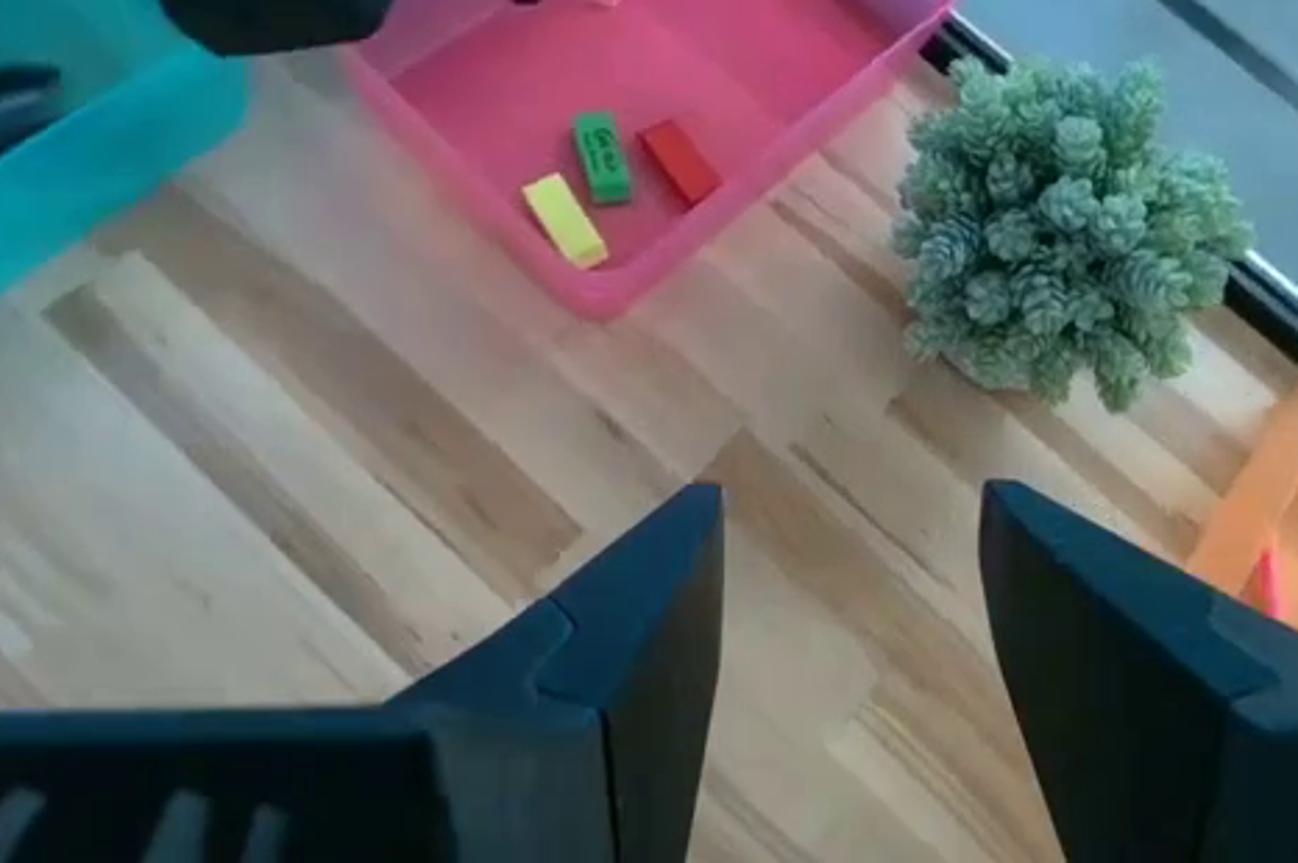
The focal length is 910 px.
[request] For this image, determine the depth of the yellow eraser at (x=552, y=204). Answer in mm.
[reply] roughly 430mm
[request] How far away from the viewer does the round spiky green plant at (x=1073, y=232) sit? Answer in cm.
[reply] roughly 34.2cm
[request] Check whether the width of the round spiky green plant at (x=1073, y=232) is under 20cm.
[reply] yes
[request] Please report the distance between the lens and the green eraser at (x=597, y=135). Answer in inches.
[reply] roughly 17.7in
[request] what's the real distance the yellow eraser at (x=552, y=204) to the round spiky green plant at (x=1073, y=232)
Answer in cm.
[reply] roughly 23.8cm
